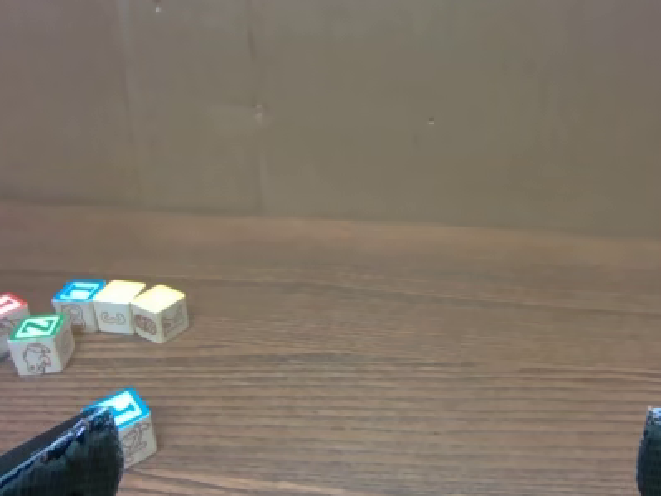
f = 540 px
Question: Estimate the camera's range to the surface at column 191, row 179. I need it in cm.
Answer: 65 centimetres.

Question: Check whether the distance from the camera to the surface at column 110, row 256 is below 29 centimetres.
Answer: No.

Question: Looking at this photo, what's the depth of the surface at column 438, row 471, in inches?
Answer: 12 inches.

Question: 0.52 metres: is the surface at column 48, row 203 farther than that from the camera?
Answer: Yes.

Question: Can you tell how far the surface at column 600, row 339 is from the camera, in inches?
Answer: 16 inches.

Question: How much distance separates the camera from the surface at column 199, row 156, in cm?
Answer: 63 centimetres.

